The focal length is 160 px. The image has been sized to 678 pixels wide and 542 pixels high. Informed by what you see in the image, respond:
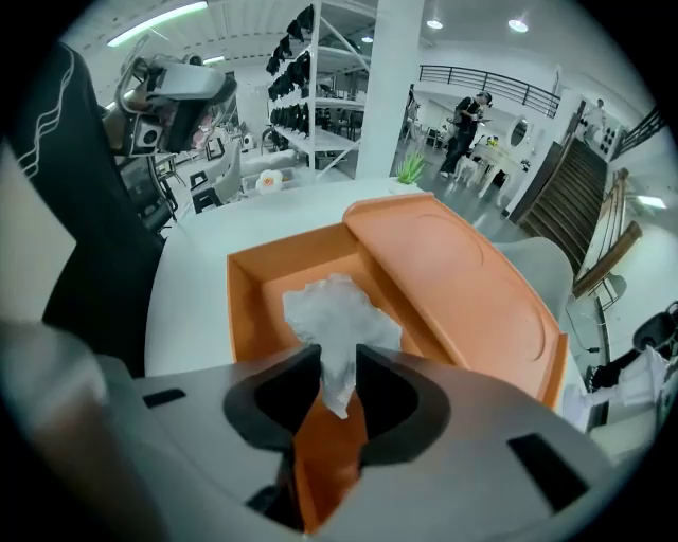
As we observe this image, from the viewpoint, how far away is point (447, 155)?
6.506 feet

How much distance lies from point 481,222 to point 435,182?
2.972ft

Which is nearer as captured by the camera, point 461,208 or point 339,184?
point 339,184

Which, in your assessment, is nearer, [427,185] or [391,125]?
[391,125]

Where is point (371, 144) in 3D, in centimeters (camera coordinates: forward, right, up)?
(115.0, 27.2, 105.6)

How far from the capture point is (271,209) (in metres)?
0.285

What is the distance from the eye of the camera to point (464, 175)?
1.977 metres

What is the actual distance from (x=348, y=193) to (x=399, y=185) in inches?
4.80

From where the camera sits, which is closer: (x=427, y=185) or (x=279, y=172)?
(x=279, y=172)

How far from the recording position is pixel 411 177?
31.8cm

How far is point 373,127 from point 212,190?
1.240 m

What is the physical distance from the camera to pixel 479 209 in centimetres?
160.0

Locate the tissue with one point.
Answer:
[334,319]

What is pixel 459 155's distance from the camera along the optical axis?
1.880 meters

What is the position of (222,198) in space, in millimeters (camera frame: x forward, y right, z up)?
(722, -638, 383)

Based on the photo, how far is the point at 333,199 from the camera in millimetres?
316

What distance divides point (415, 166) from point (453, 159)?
281.6 cm

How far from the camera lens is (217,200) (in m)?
0.700
